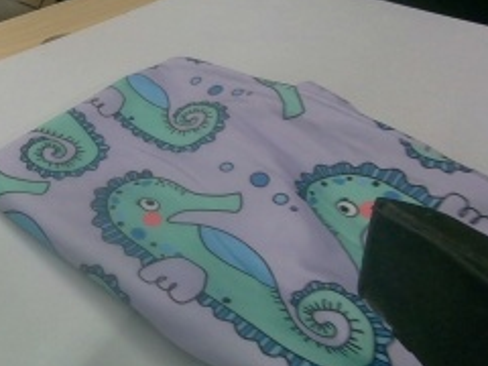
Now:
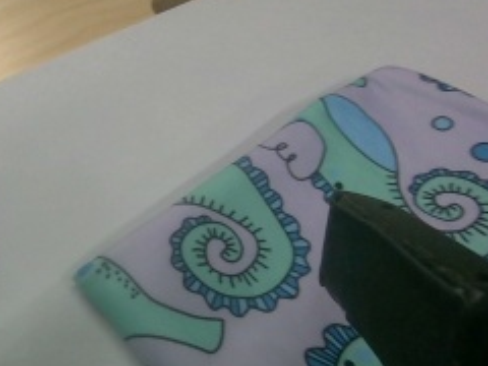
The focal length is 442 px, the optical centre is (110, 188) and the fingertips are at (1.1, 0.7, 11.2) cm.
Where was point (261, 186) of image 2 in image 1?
[80, 120]
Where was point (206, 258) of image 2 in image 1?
[42, 156]
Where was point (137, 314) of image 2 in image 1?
out of view
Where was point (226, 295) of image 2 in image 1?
[52, 171]
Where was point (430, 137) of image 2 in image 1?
[188, 88]
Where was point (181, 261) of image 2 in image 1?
[26, 158]
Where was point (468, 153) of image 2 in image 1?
[206, 92]
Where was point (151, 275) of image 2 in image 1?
[8, 166]
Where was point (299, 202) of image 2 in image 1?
[105, 127]
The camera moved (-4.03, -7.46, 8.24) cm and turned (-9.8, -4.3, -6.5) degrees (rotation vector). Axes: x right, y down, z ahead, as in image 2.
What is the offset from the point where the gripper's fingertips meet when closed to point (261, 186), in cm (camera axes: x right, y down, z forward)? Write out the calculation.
Match in image 1: (80, 120)
Lens distortion: small
Corrected for the turn = (80, 120) rotated by (9.8, 4.3, 6.5) degrees = (125, 39)
Shift in y = 39 - 186 = -147 px
Pixels from centre = 39 - 188 = -149 px
Depth = (focal length * move down - pixels from centre * move ahead) / shift = (442 * (-7.46) - (-149) * 8.24) / (-147) = (-3297.32 - (-1227.76)) / (-147) = -2069.56 / (-147) = 14.1 cm
Right of the camera = (x - centre x) * depth / focal length = (261 - 110) * 14.1 / 442 = 4.8 cm
Down from the camera = (y - centre y) * depth / focal length = (186 - 188) * 14.1 / 442 = -0.1 cm
From the fingertips = (right, down, depth) - fingertips = (4.8, -0.1, 14.1) - (1.1, 0.7, 11.2) = (3.7, -0.8, 2.9) cm
Between the fingers? no
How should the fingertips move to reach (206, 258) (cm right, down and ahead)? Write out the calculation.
Match in image 1: (42, 156)
Lens distortion: small
Corrected for the turn = (42, 156) rotated by (9.8, 4.3, 6.5) degrees = (83, 73)
Shift in y = 73 - 258 = -185 px
Pixels from centre = 73 - 188 = -115 px
Depth = (focal length * move down - pixels from centre * move ahead) / shift = (442 * (-7.46) - (-115) * 8.24) / (-185) = (-3297.32 - (-947.6)) / (-185) = -2349.72 / (-185) = 12.7 cm
Right of the camera = (x - centre x) * depth / focal length = (206 - 110) * 12.7 / 442 = 2.8 cm
Down from the camera = (y - centre y) * depth / focal length = (258 - 188) * 12.7 / 442 = 2.0 cm
From the fingertips = (right, down, depth) - fingertips = (2.8, 2.0, 12.7) - (1.1, 0.7, 11.2) = (1.7, 1.3, 1.5) cm
Between the fingers? maybe
